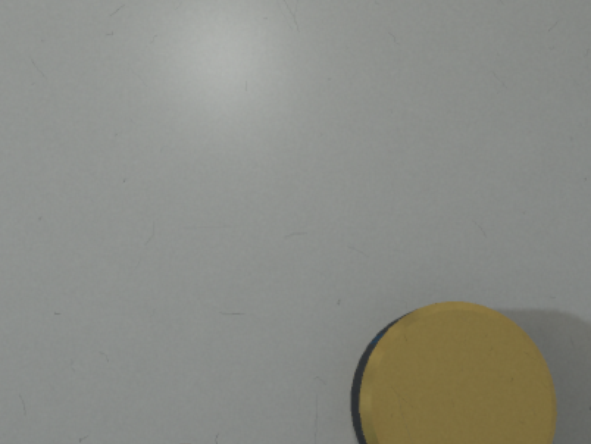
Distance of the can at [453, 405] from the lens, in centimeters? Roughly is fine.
about 26 cm
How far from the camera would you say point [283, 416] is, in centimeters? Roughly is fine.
about 29 cm
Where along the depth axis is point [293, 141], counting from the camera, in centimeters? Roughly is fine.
about 32 cm
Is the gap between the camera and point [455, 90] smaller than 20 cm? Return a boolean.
false
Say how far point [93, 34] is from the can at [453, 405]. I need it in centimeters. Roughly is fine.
about 24 cm
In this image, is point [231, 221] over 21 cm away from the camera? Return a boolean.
true
